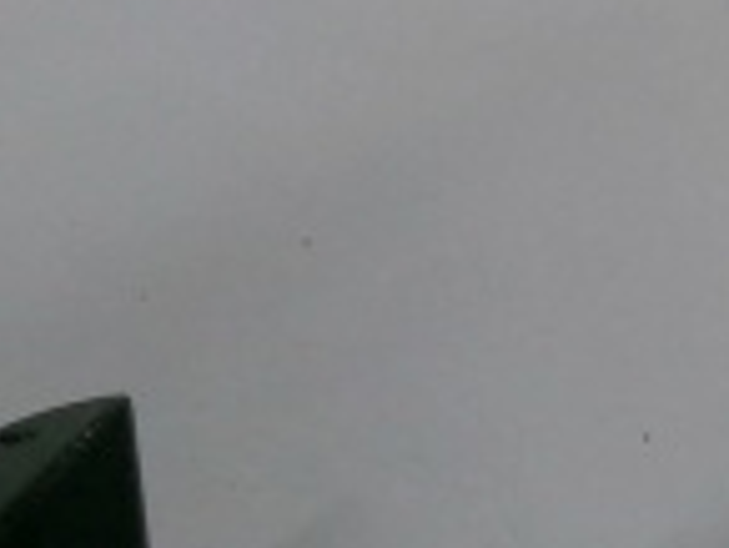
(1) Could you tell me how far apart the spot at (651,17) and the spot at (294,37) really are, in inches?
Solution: 2.2 inches
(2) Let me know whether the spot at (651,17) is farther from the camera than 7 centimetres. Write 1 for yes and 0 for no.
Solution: 1
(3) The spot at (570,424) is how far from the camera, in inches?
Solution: 5.0 inches
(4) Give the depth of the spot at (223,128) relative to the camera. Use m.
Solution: 0.159 metres
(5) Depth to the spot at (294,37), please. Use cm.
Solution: 17.1 centimetres
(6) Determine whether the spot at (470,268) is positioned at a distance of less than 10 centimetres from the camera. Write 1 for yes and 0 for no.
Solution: 0
